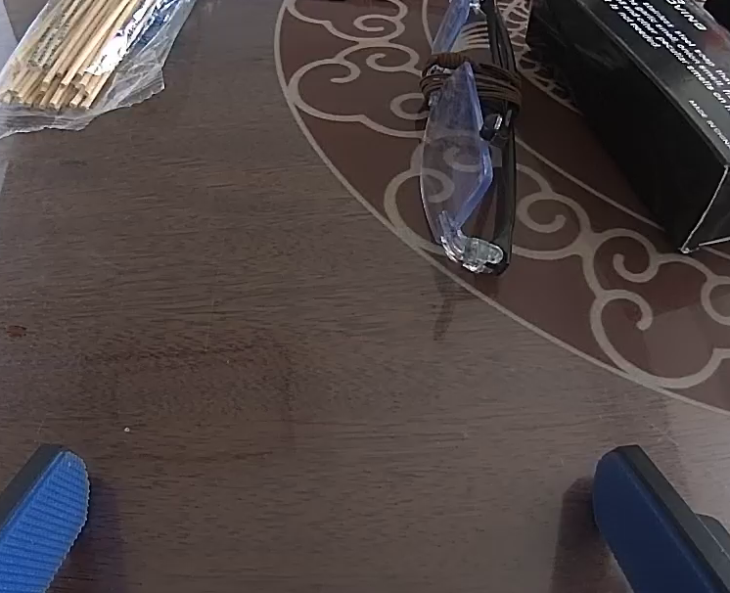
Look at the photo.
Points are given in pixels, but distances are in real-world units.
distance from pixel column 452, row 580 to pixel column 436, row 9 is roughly 20.4cm
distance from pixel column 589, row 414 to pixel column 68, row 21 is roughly 21.0cm
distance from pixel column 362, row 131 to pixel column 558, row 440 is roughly 10.4cm
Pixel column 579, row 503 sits 11.4cm from the camera.
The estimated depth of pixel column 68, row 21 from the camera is 18.4cm.
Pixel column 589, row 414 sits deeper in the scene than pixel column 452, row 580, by 2.0cm.
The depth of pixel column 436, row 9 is 22.0cm.
